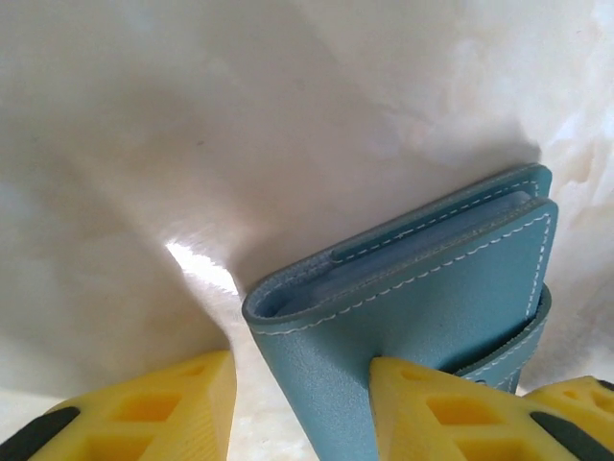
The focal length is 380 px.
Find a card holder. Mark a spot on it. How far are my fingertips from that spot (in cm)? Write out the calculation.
Where the fingertips would meet: at (303, 371), depth ~ 9.4 cm
Card holder: at (437, 288), depth ~ 8.2 cm
Ahead = object depth - fingertip depth = 8.2 - 9.4 = -1.2 cm
Right of the fingertips ~ 2.9 cm
Down from the fingertips ~ -2.2 cm
Straight-line distance = sqrt(ahead**2 + right**2 + down**2) = sqrt((-1.2)**2 + 2.9**2 + (-2.2)**2) = 3.8 cm
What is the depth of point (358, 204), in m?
0.082
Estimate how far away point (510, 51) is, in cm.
7.5
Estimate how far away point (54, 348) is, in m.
0.074
